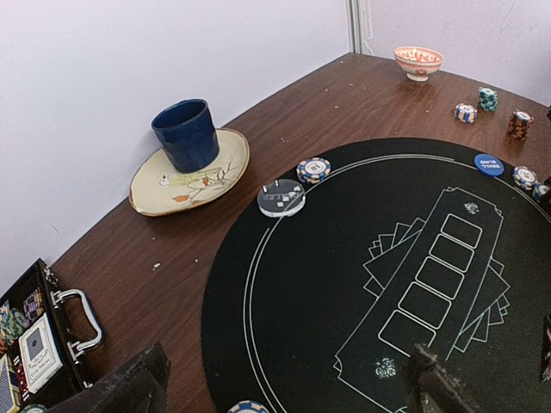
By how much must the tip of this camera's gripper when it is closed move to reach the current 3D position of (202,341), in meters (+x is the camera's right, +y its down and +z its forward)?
(-0.079, 0.069, 0.163)

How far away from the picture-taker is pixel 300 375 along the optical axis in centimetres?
22.2

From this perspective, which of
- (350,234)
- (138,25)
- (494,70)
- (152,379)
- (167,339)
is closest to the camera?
(152,379)

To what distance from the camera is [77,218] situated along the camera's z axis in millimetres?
389

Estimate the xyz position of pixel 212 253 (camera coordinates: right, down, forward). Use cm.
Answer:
(-8.3, 4.4, 33.1)

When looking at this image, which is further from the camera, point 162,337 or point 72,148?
point 72,148

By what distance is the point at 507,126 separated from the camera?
408mm

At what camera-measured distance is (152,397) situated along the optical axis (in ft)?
0.26

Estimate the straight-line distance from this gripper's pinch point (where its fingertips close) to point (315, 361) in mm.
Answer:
156

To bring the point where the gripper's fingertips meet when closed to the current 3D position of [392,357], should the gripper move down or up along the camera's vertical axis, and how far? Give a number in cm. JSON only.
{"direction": "down", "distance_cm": 6.9}

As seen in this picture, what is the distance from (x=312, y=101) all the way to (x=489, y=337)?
1.643ft

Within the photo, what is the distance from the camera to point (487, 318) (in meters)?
0.22

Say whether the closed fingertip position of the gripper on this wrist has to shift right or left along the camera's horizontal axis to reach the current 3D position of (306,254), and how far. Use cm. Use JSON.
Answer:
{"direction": "right", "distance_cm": 2.4}

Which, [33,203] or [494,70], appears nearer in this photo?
[33,203]

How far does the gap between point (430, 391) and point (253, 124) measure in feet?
1.68

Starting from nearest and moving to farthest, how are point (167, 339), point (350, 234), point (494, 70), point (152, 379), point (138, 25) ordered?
1. point (152, 379)
2. point (167, 339)
3. point (350, 234)
4. point (138, 25)
5. point (494, 70)

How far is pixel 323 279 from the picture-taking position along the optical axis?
0.28m

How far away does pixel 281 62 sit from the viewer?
59.0 centimetres

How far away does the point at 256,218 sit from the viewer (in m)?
0.35

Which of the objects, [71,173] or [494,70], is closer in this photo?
[71,173]

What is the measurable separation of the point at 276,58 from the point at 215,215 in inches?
15.99

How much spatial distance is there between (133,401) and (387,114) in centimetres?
52.6

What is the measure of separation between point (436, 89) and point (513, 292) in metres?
0.47

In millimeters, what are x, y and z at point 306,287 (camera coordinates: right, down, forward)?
(23, 71, 280)

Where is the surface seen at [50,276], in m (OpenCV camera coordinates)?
(-0.332, 0.087, 0.315)

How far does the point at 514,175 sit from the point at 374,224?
0.23 metres

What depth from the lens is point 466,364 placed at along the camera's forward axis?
195mm
